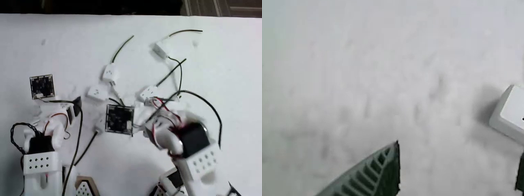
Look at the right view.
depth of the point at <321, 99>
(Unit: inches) Around 9.1 in.
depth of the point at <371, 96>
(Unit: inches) Around 9.0 in.
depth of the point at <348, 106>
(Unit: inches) Around 8.9 in.
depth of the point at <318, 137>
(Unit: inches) Around 8.6 in.
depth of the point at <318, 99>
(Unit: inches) Around 9.1 in.
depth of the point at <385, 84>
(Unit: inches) Around 9.2 in.
